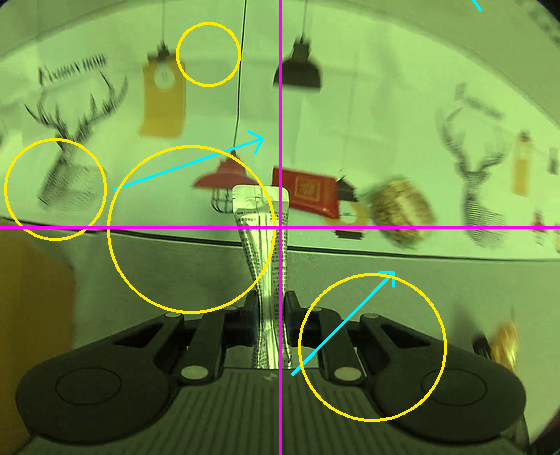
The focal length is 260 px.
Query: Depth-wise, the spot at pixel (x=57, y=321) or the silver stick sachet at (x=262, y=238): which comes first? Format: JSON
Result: {"value": "silver stick sachet at (x=262, y=238)"}
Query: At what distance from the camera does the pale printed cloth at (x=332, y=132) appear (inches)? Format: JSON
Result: {"value_in": 11.7}
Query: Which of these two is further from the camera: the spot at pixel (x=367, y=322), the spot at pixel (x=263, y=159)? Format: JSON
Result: {"value": "spot at pixel (x=263, y=159)"}
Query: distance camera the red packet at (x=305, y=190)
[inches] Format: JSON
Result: {"value_in": 11.4}
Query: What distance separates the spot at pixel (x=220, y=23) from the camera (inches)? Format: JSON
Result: {"value_in": 8.9}
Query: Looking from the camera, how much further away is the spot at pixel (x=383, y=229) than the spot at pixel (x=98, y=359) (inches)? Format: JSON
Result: {"value_in": 9.1}
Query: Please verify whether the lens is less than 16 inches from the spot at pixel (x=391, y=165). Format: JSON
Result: {"value": true}
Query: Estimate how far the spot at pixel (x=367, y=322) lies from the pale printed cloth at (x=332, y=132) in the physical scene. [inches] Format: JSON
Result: {"value_in": 10.4}
